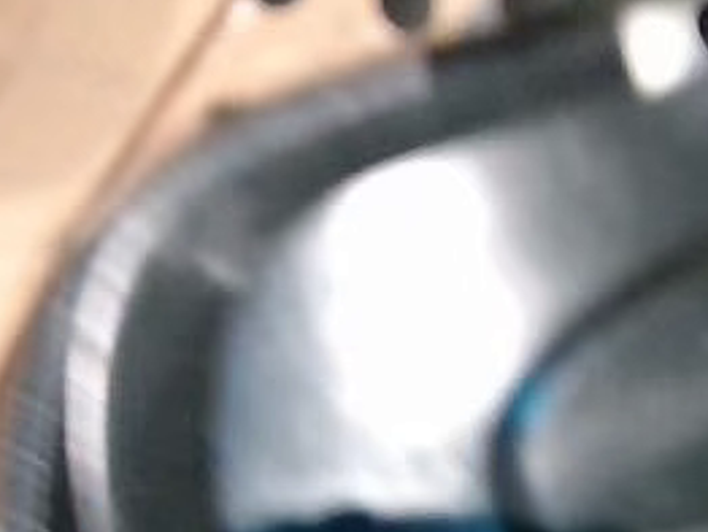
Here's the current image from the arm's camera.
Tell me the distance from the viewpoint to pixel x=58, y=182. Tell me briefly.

279 millimetres, roughly.

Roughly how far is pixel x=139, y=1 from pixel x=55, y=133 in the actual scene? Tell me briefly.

It's about 50 millimetres.

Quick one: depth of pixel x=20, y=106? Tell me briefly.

246 millimetres from the camera.

